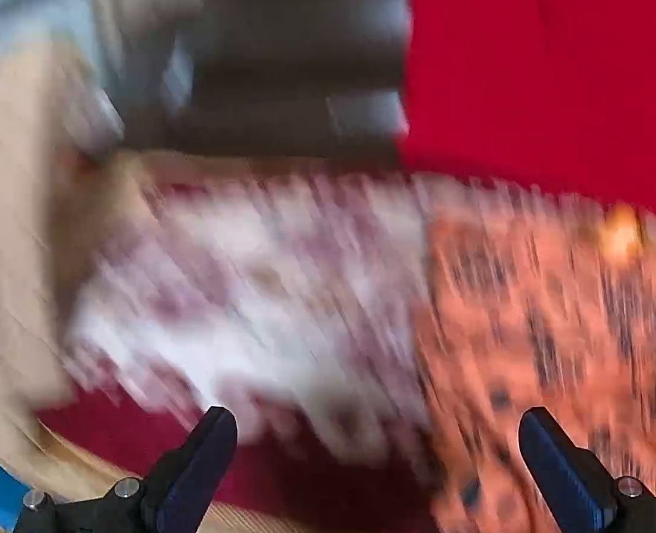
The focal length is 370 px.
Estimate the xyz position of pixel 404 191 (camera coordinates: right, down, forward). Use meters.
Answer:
(0.080, -0.081, 0.380)

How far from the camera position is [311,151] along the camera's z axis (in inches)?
18.42

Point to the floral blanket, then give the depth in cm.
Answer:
[268,285], 30.1 cm

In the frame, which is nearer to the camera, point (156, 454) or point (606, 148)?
point (156, 454)

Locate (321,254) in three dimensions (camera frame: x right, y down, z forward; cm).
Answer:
(-0.6, -1.1, 32.0)

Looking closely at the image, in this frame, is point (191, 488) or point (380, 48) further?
point (380, 48)

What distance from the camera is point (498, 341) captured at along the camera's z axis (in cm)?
22.8

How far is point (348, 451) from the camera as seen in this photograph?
19.6 cm

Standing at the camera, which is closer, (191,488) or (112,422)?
(191,488)

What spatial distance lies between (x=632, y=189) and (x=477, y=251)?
0.978ft

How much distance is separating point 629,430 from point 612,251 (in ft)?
0.669

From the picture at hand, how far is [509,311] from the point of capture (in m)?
0.248

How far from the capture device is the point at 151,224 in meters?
0.404

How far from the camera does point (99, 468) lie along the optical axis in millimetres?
203

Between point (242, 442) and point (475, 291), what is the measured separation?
0.200 metres

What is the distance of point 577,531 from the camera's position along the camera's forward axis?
5.4 cm

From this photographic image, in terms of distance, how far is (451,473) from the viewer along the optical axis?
175 millimetres

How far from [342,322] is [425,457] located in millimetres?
112

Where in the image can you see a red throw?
(575, 75)
